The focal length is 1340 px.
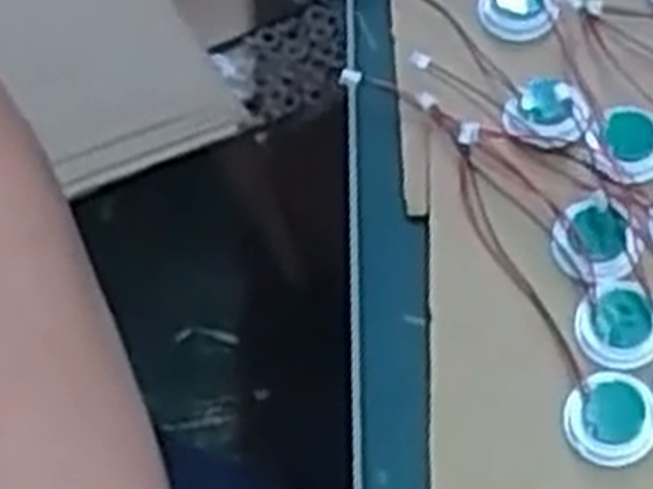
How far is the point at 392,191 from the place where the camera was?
0.364m

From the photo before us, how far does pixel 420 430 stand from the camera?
0.329 metres

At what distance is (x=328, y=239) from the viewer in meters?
1.008

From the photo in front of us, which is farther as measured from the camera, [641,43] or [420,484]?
[641,43]

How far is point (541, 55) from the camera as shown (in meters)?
0.372

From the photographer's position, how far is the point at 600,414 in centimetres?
32.0

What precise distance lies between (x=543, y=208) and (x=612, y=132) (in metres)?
0.029

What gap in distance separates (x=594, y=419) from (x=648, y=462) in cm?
1.6

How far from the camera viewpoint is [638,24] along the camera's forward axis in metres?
0.373

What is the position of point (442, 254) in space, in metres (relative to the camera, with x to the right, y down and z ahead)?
(0.030, 0.003, 0.346)

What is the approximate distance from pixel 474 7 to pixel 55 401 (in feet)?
0.524

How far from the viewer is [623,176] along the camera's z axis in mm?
344

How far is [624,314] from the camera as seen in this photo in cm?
32.9

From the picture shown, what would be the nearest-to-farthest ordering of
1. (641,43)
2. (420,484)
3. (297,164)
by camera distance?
(420,484), (641,43), (297,164)

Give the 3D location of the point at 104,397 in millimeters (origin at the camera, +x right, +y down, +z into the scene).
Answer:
(-47, 33, 311)

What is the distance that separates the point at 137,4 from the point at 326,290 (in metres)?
0.265

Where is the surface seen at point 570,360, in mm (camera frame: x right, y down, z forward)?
(59, 29, 328)

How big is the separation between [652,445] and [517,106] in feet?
0.322

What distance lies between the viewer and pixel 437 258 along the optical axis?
1.137ft

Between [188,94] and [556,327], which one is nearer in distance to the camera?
[556,327]

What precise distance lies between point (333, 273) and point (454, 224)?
0.717 m

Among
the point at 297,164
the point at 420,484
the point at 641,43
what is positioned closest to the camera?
the point at 420,484
